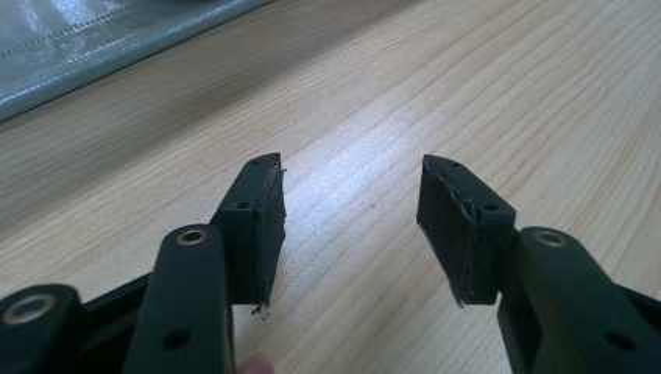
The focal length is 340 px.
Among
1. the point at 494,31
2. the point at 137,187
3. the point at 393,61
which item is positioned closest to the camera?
the point at 137,187

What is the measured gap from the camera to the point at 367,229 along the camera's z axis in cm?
13.2

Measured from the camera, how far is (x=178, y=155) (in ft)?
0.438

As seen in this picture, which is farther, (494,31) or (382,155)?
(494,31)

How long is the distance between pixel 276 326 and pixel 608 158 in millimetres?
176

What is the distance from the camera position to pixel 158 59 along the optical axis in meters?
0.151

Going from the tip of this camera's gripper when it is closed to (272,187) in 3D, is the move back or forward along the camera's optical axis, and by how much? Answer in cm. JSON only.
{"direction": "back", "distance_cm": 1.8}

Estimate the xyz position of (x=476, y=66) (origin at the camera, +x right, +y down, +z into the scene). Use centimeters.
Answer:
(7.8, -6.5, 18.0)

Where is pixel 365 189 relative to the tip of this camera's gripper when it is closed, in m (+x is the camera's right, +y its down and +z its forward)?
(0.010, 0.006, 0.032)

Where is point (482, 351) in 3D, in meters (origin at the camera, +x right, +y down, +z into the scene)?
(0.054, 0.058, 0.119)

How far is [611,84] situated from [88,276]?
0.267 metres

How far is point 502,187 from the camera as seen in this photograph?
0.491 ft

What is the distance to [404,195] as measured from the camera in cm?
14.1

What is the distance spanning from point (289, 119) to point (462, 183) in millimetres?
86

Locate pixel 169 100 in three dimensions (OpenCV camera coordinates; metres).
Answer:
(-0.069, -0.037, 0.143)

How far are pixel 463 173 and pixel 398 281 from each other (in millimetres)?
52

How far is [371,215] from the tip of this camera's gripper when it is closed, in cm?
3.3

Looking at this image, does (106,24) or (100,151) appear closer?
(100,151)

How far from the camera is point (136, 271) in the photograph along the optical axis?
0.372ft

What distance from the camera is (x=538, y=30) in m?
0.201

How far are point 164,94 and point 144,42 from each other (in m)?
0.026

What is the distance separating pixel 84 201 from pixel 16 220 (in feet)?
0.068

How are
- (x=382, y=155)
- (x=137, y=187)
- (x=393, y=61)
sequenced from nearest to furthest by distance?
(x=137, y=187), (x=382, y=155), (x=393, y=61)

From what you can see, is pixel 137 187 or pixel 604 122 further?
pixel 604 122

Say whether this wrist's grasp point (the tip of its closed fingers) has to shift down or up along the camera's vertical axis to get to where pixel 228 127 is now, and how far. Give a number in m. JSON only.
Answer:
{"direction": "up", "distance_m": 0.021}

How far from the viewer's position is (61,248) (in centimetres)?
11.3

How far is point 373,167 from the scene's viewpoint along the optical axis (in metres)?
0.144
